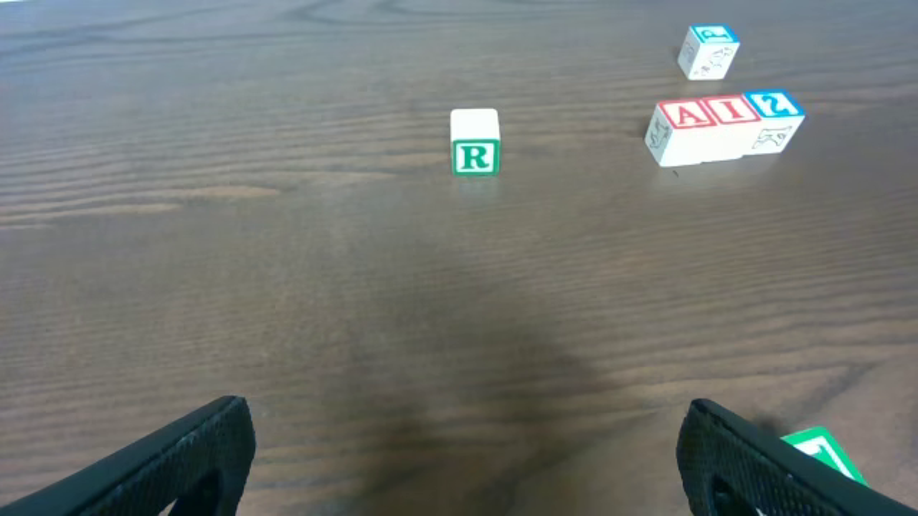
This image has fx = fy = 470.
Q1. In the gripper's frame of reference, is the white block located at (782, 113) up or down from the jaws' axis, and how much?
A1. The gripper should go 2.6 cm up.

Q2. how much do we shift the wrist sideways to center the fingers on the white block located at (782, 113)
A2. Should be 20.3 cm right.

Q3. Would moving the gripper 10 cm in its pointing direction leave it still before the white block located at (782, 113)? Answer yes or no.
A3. yes

